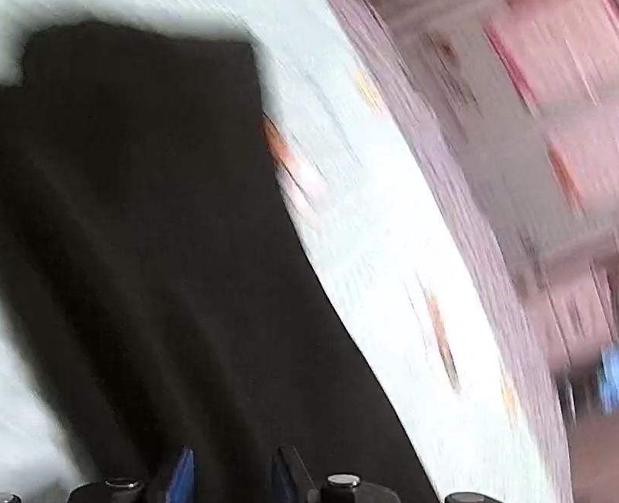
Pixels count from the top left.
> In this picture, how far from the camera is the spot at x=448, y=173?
~133.7 centimetres
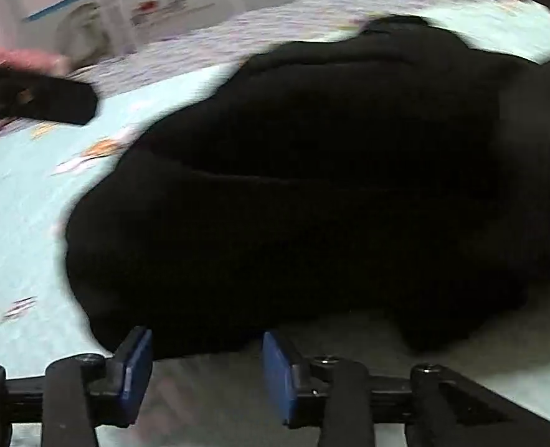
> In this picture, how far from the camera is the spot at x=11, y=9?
~241.9 centimetres
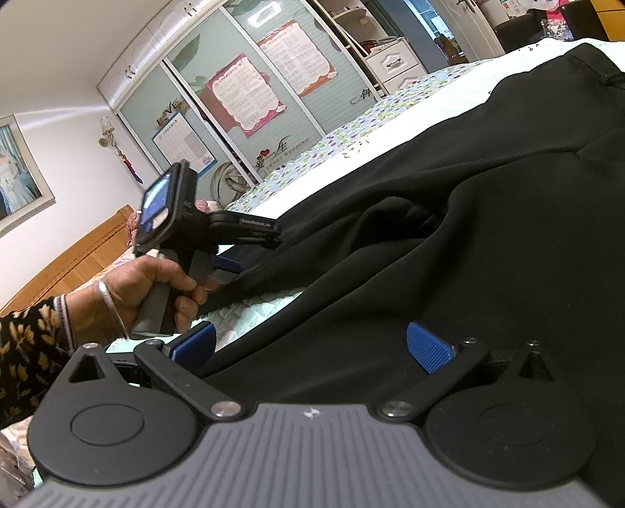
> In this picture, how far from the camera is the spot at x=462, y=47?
~212.9 centimetres
